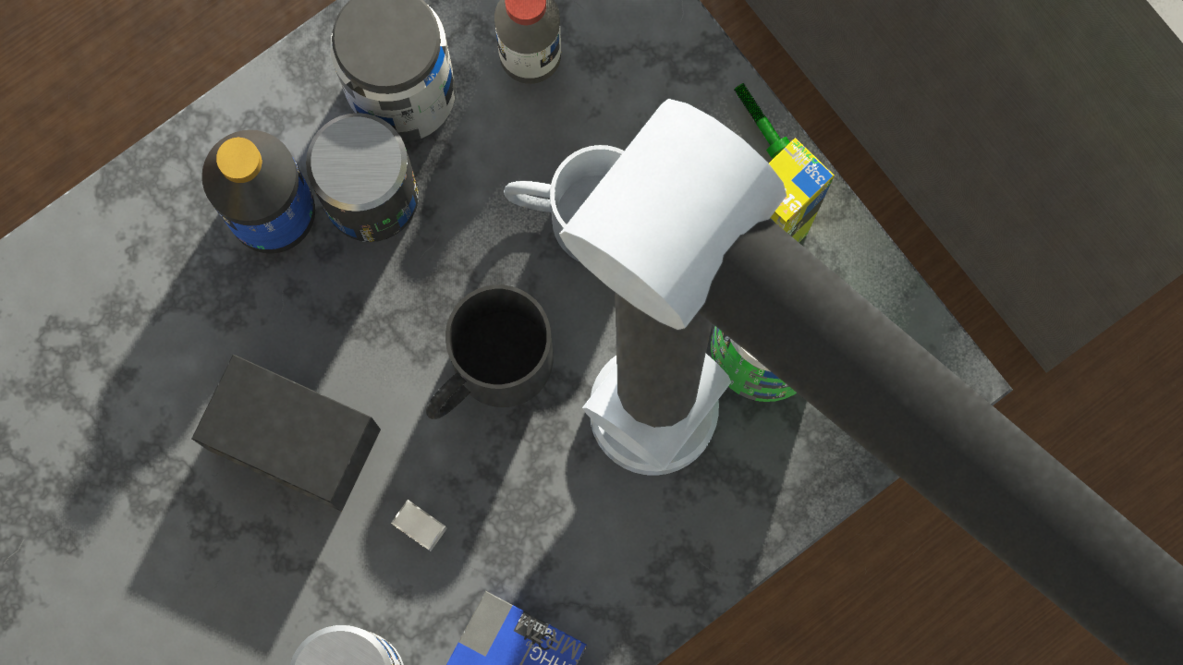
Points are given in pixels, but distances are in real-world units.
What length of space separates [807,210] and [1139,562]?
503 millimetres

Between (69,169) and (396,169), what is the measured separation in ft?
2.921

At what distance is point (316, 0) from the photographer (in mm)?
2323

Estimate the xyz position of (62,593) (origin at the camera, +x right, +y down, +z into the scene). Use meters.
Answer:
(-0.399, 0.197, 1.566)

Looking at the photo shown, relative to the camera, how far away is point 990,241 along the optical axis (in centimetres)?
212.3

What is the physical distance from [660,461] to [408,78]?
329 millimetres

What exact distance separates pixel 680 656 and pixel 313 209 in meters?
0.793

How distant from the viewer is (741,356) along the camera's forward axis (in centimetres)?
147.2

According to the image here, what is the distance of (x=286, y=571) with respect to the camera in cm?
157.0

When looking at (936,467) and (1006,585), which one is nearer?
(936,467)

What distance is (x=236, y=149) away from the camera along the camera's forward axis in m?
1.464

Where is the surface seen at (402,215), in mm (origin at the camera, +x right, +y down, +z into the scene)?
(-144, -89, 1579)

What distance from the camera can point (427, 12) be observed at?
1.504 meters

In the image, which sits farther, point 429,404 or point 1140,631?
point 429,404

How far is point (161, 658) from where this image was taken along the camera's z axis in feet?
5.112

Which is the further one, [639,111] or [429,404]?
[639,111]

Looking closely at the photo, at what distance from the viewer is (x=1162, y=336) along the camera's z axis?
2257 mm
